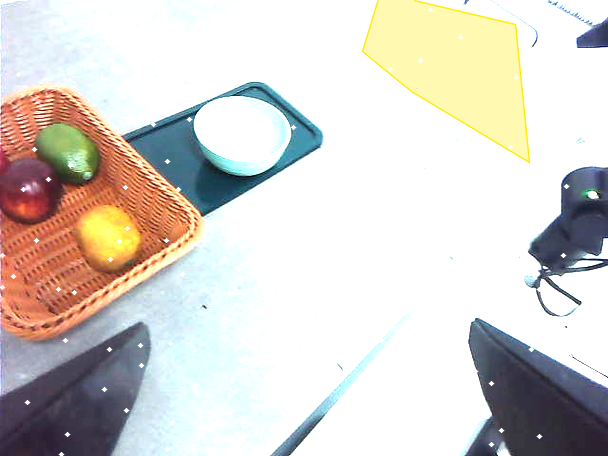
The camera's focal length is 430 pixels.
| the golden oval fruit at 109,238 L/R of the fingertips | left |
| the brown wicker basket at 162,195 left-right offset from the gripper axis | 160 millimeters to the left |
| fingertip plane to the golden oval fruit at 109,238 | 290 millimeters |
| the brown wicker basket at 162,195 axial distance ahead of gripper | 341 millimeters |
